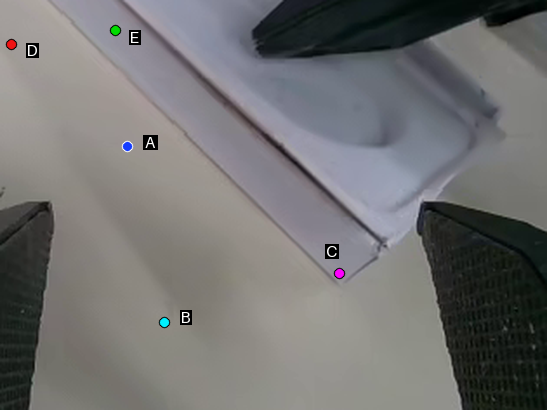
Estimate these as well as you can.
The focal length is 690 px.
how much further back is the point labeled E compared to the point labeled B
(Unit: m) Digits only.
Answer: 0.03
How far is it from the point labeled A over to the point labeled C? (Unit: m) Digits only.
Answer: 0.07
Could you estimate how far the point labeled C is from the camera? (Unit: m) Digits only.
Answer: 0.20
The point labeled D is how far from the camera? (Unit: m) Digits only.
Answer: 0.19
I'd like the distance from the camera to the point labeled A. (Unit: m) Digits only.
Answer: 0.19
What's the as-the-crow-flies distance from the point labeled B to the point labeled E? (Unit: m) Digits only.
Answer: 0.09
